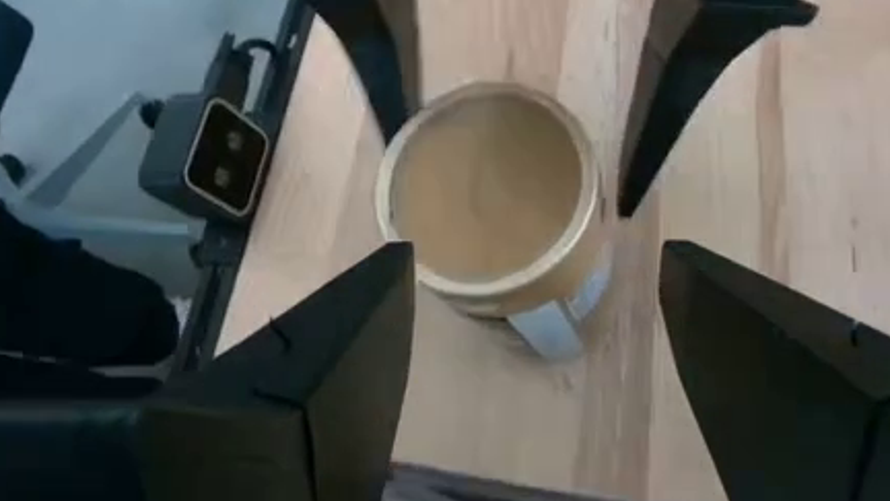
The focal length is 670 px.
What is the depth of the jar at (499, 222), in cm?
17.1
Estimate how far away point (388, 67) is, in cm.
18.5
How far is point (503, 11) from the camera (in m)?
0.331
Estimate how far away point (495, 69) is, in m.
0.318
